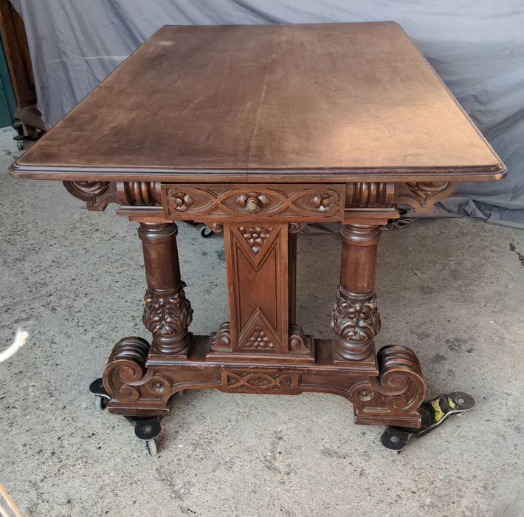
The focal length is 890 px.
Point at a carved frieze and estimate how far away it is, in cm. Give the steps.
Position in the image: (253, 201)
Opposite edges: (163, 201), (343, 202)
Size in pixels = sqrt((343 - 163)**2 + (202 - 201)**2) = 180 px
True size ~ 33.6 cm
Depth = focal length * true size / size in pixels = 890 * 33.6 / 180 = 166.1 cm
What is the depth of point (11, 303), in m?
2.40
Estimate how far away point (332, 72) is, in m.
2.08
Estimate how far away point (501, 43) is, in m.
2.59
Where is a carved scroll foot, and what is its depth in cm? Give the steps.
Position in the image: (134, 381)
Opposite edges: (118, 342), (149, 415)
Size in pixels = sqrt((149 - 118)**2 + (415 - 342)**2) = 79 px
True size ~ 17.4 cm
Depth = focal length * true size / size in pixels = 890 * 17.4 / 79 = 196.0 cm
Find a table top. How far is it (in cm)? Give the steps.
Position in the image: (269, 114)
Opposite edges: (10, 169), (460, 110)
Size in pixels = sqrt((460 - 10)**2 + (169 - 110)**2) = 454 px
True size ~ 92.2 cm
Depth = focal length * true size / size in pixels = 890 * 92.2 / 454 = 180.7 cm
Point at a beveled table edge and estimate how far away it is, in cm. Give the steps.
Position in the image: (260, 173)
Opposite edges: (9, 170), (503, 173)
Size in pixels = sqrt((503 - 9)**2 + (173 - 170)**2) = 494 px
True size ~ 88.7 cm
Depth = focal length * true size / size in pixels = 890 * 88.7 / 494 = 159.8 cm
